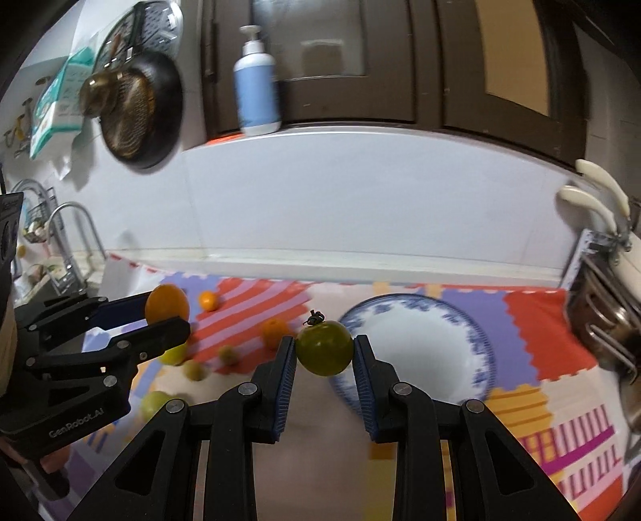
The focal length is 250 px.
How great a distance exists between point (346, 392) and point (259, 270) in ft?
0.83

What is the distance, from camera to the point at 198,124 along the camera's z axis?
1.094 feet

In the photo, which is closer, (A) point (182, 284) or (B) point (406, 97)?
(B) point (406, 97)

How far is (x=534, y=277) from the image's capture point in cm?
33.5

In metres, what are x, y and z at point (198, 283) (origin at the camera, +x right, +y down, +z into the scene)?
(-0.237, 0.015, 0.423)

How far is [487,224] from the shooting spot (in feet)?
1.04

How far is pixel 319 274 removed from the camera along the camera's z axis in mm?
398

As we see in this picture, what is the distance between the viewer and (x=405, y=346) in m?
0.30

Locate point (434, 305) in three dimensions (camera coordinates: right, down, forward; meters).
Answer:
(0.165, 0.045, 0.344)

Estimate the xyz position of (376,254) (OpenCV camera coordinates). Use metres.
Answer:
(0.083, -0.033, 0.382)

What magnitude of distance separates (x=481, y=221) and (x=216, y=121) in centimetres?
47.0

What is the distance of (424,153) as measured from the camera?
279 mm

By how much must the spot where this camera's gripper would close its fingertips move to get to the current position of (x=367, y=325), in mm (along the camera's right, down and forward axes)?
(58, 31, 198)

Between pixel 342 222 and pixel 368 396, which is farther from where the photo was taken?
pixel 342 222

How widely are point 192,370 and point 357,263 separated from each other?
0.927ft

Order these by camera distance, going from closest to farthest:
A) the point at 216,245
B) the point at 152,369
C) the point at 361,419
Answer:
1. the point at 361,419
2. the point at 152,369
3. the point at 216,245

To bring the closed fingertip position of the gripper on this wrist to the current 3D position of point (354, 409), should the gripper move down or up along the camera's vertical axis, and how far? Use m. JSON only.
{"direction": "down", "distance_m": 0.100}

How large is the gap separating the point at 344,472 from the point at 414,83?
497 millimetres

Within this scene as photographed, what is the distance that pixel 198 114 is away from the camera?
1.066 ft

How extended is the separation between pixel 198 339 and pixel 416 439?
1.124 ft

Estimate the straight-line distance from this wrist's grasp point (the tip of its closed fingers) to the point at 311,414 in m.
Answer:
0.15

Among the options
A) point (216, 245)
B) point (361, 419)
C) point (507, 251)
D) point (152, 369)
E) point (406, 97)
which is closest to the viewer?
point (361, 419)

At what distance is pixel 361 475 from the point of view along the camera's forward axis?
17.3 cm

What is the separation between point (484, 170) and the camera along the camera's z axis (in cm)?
27.2

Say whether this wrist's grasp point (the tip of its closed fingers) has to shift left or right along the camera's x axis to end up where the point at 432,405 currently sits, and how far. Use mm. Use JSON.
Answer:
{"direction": "right", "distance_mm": 32}

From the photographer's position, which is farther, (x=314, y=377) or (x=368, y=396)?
(x=314, y=377)

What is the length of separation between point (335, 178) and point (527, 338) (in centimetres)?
38.3
